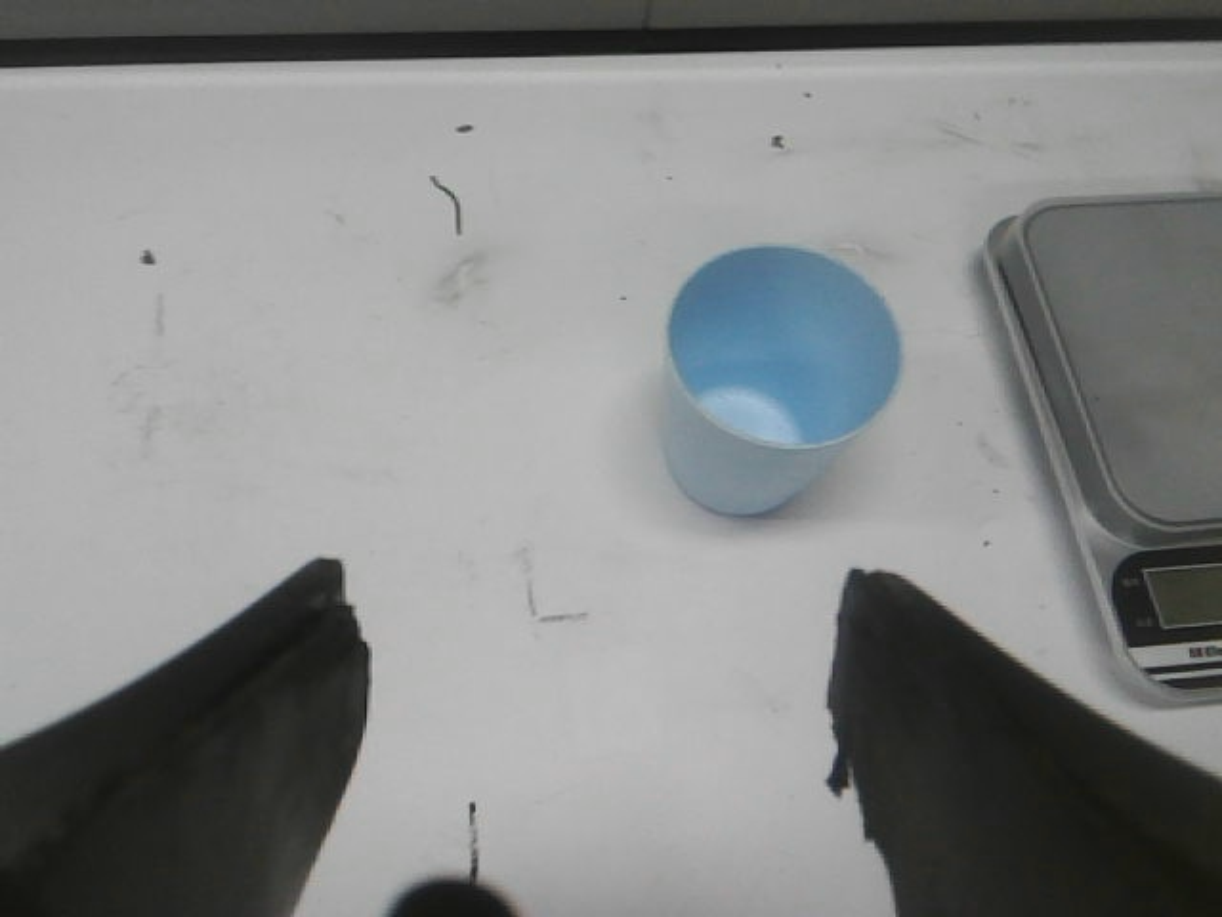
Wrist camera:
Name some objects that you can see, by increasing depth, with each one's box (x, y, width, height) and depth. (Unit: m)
- light blue cup: [663, 246, 238, 270], 0.359 m
- silver digital scale: [985, 195, 237, 506], 0.361 m

